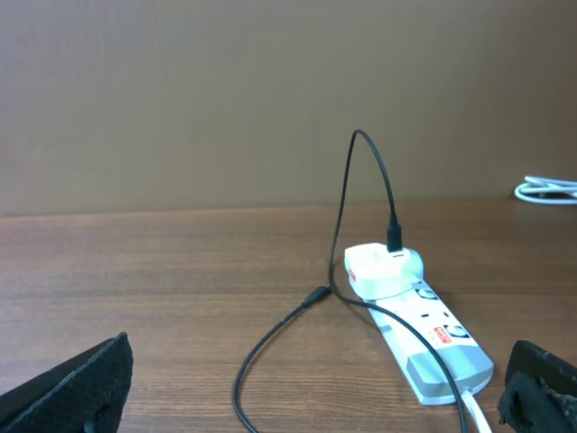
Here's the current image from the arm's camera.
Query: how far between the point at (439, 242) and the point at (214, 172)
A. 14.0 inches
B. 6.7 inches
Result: A
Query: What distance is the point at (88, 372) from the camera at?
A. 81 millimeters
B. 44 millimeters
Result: A
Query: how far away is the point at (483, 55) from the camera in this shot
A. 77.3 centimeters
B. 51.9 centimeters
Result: B
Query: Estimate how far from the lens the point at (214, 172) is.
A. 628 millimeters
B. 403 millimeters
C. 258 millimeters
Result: A
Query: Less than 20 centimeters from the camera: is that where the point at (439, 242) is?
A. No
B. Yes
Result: A
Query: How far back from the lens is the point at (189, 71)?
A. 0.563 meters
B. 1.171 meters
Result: A
